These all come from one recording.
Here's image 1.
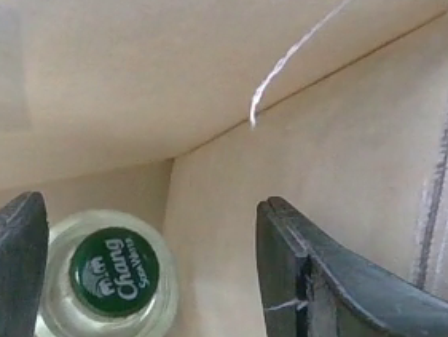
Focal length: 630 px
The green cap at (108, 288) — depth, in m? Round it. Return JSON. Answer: {"value_m": 0.18}
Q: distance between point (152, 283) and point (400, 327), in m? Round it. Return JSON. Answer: {"value_m": 0.12}
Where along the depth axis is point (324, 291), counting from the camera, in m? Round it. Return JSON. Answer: {"value_m": 0.10}
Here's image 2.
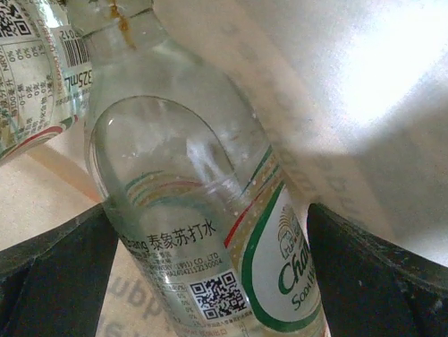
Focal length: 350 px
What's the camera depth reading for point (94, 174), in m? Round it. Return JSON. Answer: {"value_m": 0.12}
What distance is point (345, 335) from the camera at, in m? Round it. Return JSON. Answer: {"value_m": 0.11}
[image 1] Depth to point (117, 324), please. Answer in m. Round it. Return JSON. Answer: {"value_m": 0.19}
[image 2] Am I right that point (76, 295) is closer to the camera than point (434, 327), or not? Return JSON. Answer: {"value": false}
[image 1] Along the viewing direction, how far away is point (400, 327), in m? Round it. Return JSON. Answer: {"value_m": 0.07}
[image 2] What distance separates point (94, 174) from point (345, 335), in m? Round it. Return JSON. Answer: {"value_m": 0.10}
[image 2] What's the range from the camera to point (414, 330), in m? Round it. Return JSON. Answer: {"value_m": 0.07}
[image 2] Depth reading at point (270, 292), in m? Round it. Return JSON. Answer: {"value_m": 0.11}
